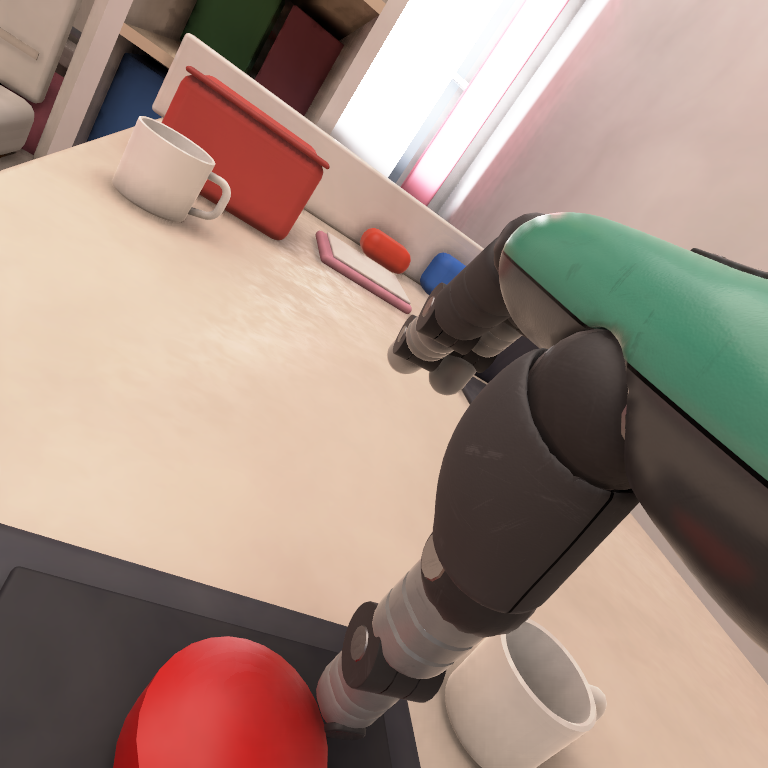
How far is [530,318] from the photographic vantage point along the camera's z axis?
0.407 ft

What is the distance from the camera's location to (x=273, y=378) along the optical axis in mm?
518

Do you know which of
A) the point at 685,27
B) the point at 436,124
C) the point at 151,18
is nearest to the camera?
the point at 151,18

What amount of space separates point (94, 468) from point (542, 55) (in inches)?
106.29

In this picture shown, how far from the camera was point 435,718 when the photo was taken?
0.303m

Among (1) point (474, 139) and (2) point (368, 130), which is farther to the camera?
(1) point (474, 139)

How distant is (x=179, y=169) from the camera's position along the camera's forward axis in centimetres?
65.2

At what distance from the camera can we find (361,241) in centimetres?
138.2

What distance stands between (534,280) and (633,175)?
5.285 feet

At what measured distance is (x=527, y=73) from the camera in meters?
2.388

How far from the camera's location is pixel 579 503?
9.6cm

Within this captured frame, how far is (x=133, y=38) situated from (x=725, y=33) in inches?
59.26

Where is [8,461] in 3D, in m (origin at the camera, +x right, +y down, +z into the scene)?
(-0.191, 0.039, 0.270)

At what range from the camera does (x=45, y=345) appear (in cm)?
35.6

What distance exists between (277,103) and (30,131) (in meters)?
1.147

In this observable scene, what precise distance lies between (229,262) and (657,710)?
2.211ft

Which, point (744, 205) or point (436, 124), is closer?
point (744, 205)

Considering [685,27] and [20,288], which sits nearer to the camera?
[20,288]

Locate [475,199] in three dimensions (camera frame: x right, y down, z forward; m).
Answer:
(0.399, -0.805, 2.314)

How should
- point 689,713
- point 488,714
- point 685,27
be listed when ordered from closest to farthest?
point 488,714 → point 689,713 → point 685,27

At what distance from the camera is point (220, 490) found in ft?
1.136

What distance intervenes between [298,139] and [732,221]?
92.4 centimetres

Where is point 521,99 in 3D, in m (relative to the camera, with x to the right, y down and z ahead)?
(0.618, -1.279, 2.386)
